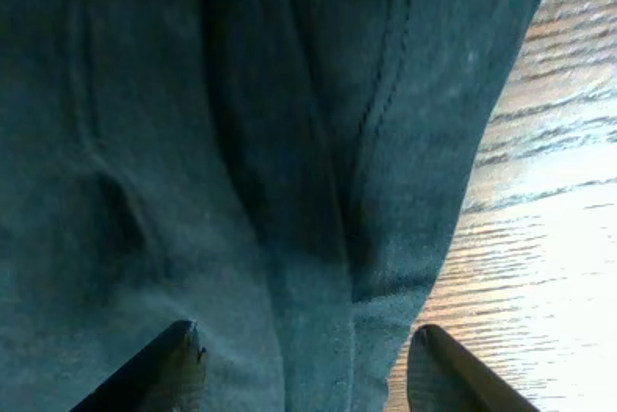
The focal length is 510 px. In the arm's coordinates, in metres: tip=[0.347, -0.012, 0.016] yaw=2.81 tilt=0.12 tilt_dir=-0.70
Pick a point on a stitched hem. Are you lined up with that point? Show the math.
Stitched hem: pixel (393, 39)
Spot straight below the gripper: (311, 300)
Error right in the image ≈ 0.013 m
Error up in the image ≈ 0.054 m
Image right, in the arm's axes = (cos(yaw), sin(yaw)) = (cos(2.81), sin(2.81)) = (-0.946, 0.326)
Image up, in the arm's axes = (-sin(yaw), cos(yaw)) = (-0.326, -0.946)
Move = error right · image right + error up · image up = 0.013 · (-0.946, 0.326) + 0.054 · (-0.326, -0.946) = (-0.030, -0.047) m
Goal = tip + move = (0.347, -0.012) + (-0.030, -0.047) = (0.317, -0.059) m
Length of the move = √((-0.030)² + (-0.047)²) = 0.056 m
Lined up (within 0.02 m)? 0.056 ≥ 0.02, so no
